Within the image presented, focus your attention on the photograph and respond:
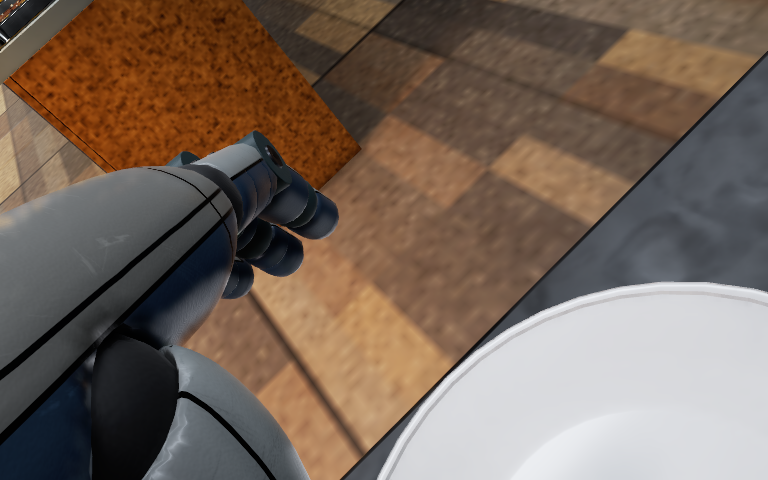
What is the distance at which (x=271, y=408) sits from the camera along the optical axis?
175.7 cm

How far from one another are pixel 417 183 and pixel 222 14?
0.683m

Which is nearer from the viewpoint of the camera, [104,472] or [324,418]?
[104,472]

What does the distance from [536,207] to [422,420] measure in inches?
56.39

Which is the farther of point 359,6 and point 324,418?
point 359,6

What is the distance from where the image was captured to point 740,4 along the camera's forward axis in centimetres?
174.2

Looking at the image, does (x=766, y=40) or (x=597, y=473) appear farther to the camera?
(x=766, y=40)

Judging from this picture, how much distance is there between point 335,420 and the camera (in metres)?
1.619

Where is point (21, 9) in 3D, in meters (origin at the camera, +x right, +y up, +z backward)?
(-0.990, 0.630, -1.984)

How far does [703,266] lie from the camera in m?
0.302

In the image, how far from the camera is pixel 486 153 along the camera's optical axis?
6.291ft

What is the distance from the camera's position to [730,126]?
1.117ft

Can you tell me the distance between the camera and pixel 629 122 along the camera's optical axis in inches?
66.86

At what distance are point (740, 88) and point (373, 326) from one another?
4.695ft

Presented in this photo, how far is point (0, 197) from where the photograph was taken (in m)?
4.018

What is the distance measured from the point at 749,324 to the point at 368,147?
6.659 ft

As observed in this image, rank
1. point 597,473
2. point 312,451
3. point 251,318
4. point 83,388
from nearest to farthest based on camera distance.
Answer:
point 83,388
point 597,473
point 312,451
point 251,318

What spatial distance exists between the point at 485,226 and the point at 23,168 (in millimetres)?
3321

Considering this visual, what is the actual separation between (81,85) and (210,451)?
76.13 inches

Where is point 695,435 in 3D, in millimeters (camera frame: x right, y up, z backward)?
(109, -68, -253)

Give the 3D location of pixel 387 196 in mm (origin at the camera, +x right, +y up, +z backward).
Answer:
(10, 122, -2040)

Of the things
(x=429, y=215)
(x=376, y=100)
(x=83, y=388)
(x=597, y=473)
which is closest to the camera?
(x=83, y=388)

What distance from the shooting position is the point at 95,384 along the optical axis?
0.252ft
